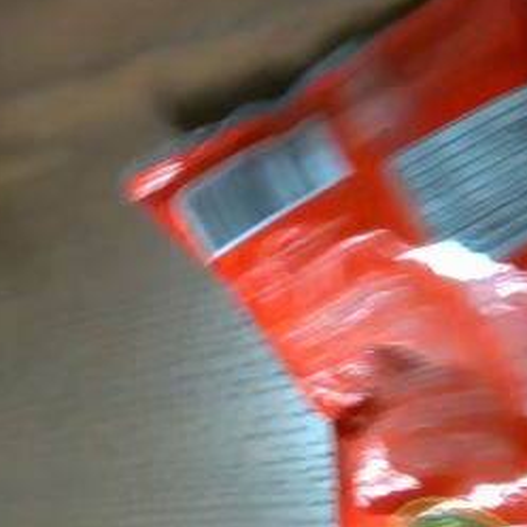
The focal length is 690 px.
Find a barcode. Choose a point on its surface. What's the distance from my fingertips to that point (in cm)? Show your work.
Where the fingertips would meet: at (230, 515), depth ≈ 9.5 cm
Barcode: at (287, 168), depth ≈ 16.8 cm
Forward = object depth - fingertip depth = 16.8 - 9.5 = 7.3 cm
Right of the fingertips ≈ 1.4 cm
Down from the fingertips ≈ -5.7 cm
Total distance = √(forward² + right² + down²) = √(7.3² + 1.4² + (-5.7)²) = 9.4 cm
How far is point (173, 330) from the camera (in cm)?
23.3
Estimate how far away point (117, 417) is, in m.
0.25
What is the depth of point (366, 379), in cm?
19.0
